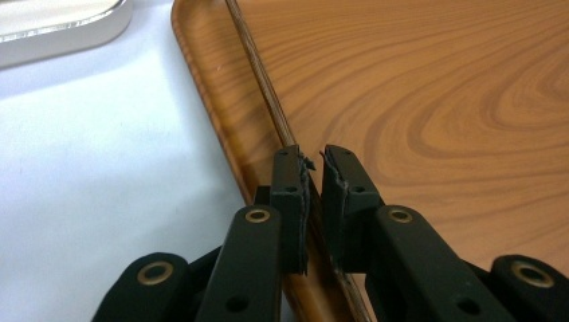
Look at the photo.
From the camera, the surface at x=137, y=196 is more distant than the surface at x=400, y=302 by 0.05 meters.
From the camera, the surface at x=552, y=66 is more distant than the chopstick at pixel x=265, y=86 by 0.04 meters.
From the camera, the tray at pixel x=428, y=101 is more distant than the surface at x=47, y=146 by 0.03 meters.
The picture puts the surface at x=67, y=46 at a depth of 0.13 meters.
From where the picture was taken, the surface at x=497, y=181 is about 0.13 meters away.
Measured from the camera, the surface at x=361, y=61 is 0.15 meters away.
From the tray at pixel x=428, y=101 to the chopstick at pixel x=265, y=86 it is 0.08 meters.
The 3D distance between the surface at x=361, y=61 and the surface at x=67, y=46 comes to 0.14 meters.
